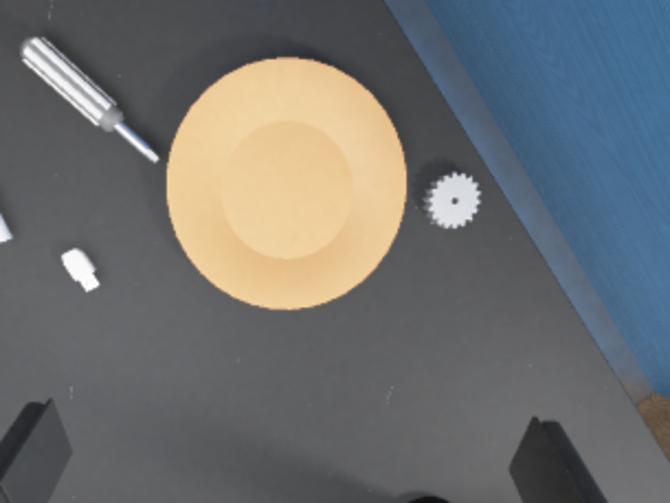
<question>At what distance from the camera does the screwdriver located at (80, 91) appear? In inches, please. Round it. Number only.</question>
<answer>13</answer>
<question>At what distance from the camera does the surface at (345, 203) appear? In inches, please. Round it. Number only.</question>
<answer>16</answer>
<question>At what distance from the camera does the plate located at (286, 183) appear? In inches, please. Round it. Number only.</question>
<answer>16</answer>
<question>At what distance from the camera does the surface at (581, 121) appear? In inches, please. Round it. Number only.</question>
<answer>35</answer>
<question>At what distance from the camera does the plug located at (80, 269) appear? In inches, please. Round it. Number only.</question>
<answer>14</answer>
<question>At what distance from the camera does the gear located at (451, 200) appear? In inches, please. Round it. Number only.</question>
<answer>17</answer>
